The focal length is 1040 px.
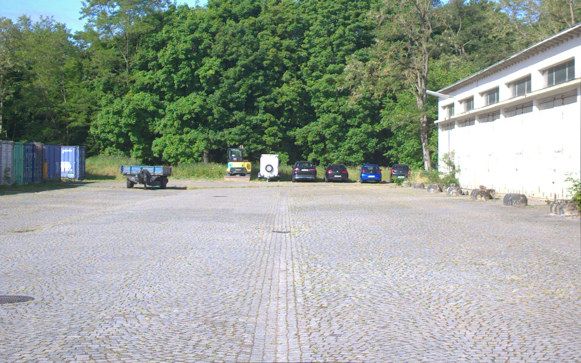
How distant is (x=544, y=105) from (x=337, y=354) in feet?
106

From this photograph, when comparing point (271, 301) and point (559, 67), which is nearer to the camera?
point (271, 301)

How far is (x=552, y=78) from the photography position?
38.6 metres

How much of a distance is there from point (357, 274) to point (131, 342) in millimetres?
5923

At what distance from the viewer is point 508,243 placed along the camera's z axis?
1867cm

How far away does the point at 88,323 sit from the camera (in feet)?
31.8

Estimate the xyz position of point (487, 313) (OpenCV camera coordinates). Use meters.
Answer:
(1.96, 1.33, 10.23)

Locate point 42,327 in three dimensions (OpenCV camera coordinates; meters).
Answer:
(-2.22, 1.34, 9.38)

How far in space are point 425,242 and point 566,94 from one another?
1834 cm

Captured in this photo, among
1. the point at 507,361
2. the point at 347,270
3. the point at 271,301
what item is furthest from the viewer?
the point at 347,270

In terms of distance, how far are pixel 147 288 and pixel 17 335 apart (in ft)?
11.4

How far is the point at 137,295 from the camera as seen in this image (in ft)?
38.2

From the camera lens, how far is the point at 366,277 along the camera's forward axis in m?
13.6

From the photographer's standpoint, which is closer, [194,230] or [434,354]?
[434,354]

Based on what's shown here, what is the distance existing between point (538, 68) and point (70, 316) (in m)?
32.5

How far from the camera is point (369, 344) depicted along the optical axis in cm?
873

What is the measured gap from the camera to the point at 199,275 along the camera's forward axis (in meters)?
14.0

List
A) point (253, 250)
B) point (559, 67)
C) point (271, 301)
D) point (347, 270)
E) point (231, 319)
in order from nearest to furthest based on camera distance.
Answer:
point (231, 319) → point (271, 301) → point (347, 270) → point (253, 250) → point (559, 67)

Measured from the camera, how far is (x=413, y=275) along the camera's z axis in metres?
13.9

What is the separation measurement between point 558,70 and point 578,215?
42.0 feet

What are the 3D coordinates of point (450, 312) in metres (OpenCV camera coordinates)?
(1.62, 1.34, 10.33)

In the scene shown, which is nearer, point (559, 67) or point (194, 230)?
point (194, 230)

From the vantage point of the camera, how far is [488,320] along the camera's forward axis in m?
9.75
